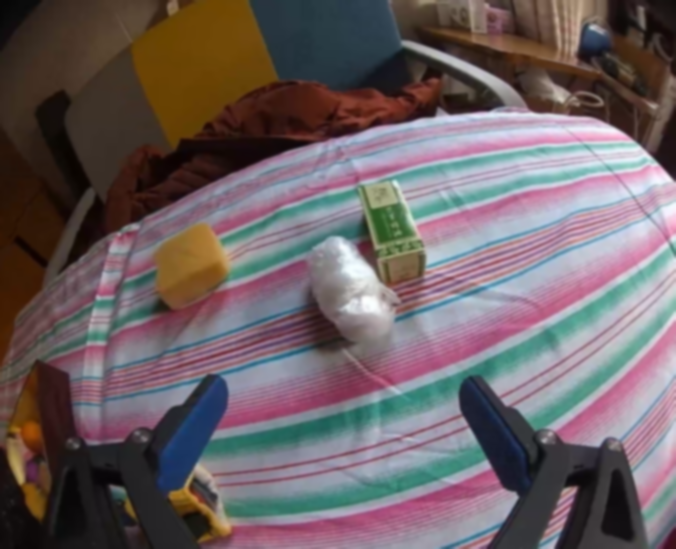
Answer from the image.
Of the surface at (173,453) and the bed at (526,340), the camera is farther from the bed at (526,340).
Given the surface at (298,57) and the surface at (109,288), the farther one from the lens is the surface at (298,57).
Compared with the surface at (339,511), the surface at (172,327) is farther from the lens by 95 millimetres.
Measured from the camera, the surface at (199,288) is 213 millimetres away.
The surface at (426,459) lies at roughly 125 millimetres from the camera.
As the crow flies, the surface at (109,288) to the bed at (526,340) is 444 millimetres.
